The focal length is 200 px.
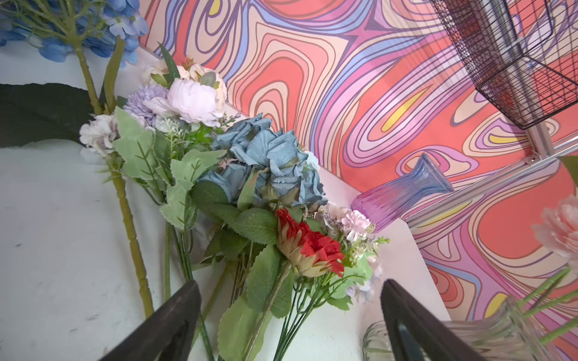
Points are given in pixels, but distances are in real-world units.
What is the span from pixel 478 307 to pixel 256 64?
2.970 ft

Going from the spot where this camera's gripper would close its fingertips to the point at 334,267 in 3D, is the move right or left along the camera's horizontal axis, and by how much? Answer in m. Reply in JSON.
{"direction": "right", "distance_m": 0.048}

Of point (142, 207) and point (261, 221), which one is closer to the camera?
point (261, 221)

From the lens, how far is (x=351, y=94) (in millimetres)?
506

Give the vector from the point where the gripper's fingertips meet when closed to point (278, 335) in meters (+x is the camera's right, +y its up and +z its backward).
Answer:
(-0.016, -0.137, -0.162)

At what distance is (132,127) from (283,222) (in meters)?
0.166

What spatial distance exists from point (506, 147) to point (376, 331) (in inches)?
27.34

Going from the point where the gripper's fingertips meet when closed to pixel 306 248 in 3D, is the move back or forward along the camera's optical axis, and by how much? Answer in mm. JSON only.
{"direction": "forward", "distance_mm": 91}

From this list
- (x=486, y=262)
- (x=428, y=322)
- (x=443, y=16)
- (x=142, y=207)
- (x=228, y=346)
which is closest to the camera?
(x=428, y=322)

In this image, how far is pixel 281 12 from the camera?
0.393m

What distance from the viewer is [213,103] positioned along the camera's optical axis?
0.670 feet

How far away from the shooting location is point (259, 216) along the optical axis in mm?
210

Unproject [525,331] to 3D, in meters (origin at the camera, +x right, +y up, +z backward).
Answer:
(0.243, -0.150, -0.208)

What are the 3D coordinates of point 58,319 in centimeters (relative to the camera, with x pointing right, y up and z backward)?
(-18.1, -10.3, -15.7)

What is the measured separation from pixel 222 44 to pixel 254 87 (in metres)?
0.100

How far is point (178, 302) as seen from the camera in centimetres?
7.9

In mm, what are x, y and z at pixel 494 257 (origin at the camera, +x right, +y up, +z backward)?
(637, -235, -631)

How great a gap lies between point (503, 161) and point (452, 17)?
0.521m

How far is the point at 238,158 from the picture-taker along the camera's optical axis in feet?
0.742

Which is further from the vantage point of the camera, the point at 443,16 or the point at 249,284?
the point at 443,16

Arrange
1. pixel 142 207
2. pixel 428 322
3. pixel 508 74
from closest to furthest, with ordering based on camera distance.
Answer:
pixel 428 322 → pixel 142 207 → pixel 508 74

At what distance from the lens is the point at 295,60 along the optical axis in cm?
44.9

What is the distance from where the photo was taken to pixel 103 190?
219 mm

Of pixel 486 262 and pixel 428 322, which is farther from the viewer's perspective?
pixel 486 262

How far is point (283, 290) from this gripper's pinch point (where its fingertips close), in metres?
0.139

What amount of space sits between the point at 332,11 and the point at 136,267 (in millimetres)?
490

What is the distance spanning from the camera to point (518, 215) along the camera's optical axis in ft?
2.055
